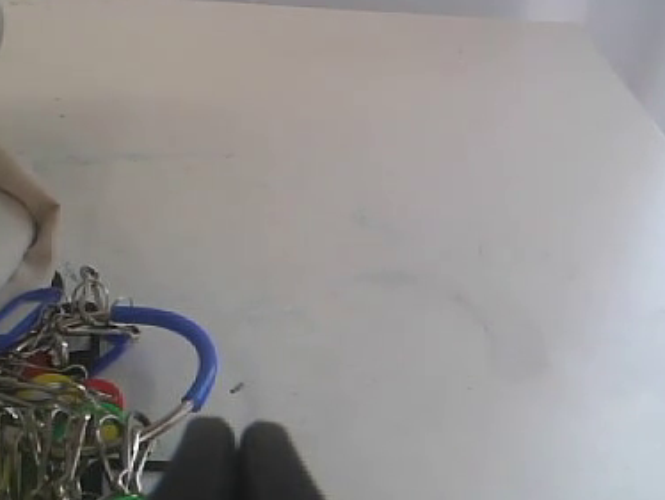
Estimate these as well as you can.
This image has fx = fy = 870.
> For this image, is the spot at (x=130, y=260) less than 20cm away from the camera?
No
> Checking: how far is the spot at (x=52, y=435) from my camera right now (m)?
0.276m, roughly.
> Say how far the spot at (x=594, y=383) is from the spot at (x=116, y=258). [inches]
I'd say 8.5in.
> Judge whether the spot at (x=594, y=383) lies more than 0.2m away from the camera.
Yes
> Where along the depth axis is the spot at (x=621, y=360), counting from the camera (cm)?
38.9cm.
